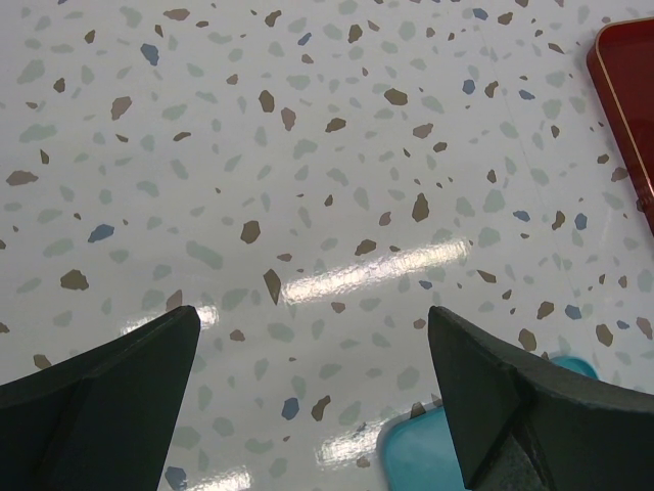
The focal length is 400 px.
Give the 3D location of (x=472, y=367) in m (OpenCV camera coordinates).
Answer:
(0.036, 0.031, 0.102)

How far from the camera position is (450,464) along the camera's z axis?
294 mm

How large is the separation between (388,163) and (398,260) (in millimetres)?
83

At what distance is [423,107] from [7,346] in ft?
1.21

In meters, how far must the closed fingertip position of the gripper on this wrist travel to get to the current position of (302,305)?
0.16

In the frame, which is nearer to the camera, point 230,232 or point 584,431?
point 584,431

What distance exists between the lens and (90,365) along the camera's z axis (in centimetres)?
8.8

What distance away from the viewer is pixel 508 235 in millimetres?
338

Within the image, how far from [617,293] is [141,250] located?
15.52 inches

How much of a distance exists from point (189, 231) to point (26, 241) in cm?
11.5

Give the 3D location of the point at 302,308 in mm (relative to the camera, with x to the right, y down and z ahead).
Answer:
(-23, 45, 303)

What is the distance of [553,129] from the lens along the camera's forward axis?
1.196ft

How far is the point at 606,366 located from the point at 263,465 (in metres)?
0.29

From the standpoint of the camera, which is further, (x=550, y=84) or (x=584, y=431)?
(x=550, y=84)

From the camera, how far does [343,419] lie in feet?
0.96

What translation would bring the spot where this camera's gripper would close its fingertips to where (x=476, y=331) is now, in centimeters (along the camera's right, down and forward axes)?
(4.8, -0.1, -3.7)

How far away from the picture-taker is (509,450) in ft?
0.27

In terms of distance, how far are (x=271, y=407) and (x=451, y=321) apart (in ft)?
0.67

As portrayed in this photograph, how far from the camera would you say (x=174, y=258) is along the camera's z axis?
0.30 meters

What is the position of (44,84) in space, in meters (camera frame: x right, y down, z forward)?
(-0.227, -0.129, 0.309)

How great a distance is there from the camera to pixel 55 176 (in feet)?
0.97

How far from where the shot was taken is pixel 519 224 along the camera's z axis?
0.34 m

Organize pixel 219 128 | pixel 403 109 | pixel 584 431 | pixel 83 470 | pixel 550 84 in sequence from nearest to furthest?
pixel 584 431 → pixel 83 470 → pixel 219 128 → pixel 403 109 → pixel 550 84

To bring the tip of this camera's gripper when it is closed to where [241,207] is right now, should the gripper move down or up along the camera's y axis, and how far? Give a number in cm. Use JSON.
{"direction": "up", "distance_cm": 5.7}

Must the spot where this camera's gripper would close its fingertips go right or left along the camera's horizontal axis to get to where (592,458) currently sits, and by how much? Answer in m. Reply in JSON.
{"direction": "right", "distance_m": 0.046}

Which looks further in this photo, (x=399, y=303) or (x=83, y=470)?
(x=399, y=303)

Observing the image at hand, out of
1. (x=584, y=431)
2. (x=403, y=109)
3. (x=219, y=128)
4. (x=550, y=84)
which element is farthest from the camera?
(x=550, y=84)
